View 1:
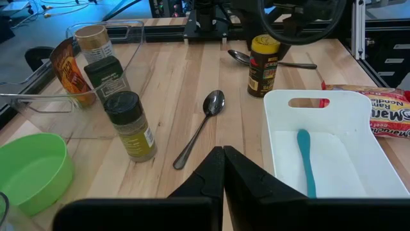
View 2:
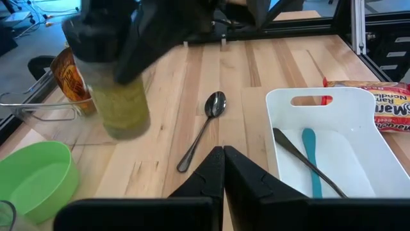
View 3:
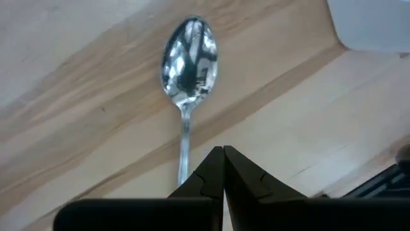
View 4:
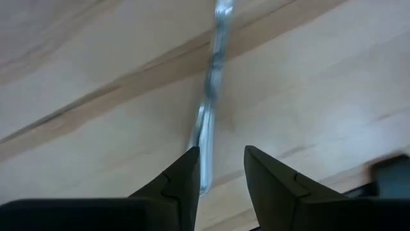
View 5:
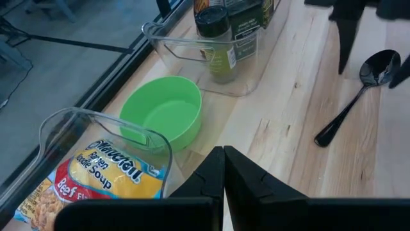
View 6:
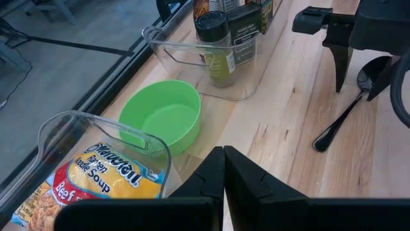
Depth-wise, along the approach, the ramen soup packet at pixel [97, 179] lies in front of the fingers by 2.2 inches.
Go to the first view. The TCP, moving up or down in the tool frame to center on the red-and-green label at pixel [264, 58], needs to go 1.2 inches up.
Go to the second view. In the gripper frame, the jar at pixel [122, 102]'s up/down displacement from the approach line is 0.4 inches up.
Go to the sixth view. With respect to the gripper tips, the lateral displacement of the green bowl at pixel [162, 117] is 3.2 inches left.
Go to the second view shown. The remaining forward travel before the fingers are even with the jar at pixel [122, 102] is 2.6 inches.
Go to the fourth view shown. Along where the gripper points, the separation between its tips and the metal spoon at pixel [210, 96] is 0.4 inches.
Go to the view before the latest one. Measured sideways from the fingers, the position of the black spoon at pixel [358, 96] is 7.5 inches right.
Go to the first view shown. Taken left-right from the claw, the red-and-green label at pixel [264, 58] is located 3.4 inches right.
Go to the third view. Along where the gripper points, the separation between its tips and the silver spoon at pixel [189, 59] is 1.7 inches.
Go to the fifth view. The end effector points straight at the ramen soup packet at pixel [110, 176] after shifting 3.7 inches left and 2.2 inches down.
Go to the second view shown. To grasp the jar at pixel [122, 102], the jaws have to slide left.
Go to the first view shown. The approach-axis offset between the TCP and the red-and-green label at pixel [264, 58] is 10.5 inches.
